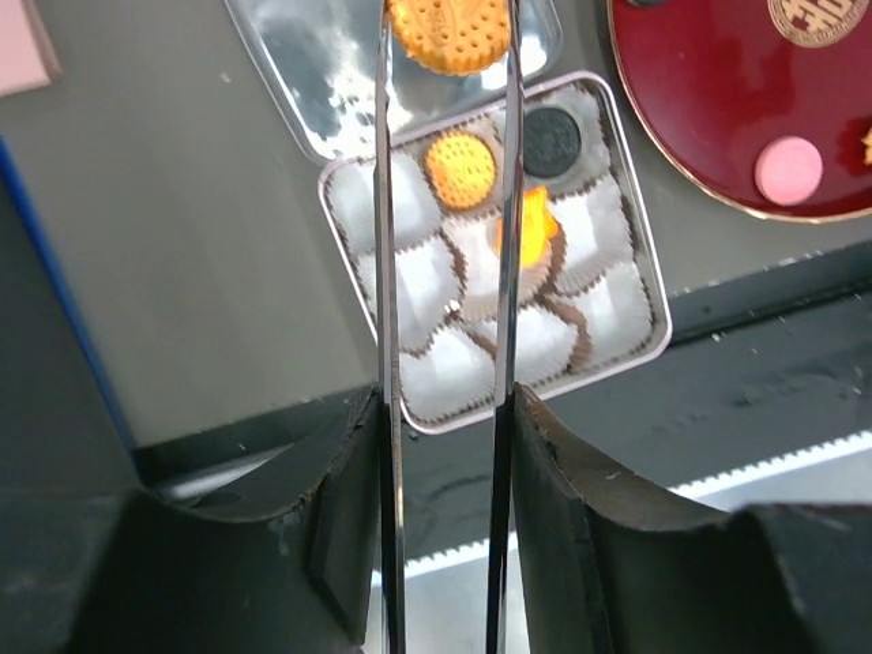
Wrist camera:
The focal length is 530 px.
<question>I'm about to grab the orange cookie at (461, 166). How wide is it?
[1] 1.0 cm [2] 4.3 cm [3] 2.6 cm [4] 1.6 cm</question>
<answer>2</answer>
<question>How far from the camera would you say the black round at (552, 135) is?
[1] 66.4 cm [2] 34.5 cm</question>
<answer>2</answer>
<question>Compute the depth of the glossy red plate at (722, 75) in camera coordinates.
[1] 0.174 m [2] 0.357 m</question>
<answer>2</answer>
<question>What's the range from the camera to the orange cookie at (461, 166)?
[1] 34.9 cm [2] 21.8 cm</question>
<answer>1</answer>
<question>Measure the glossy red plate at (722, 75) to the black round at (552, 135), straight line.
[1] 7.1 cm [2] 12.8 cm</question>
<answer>2</answer>
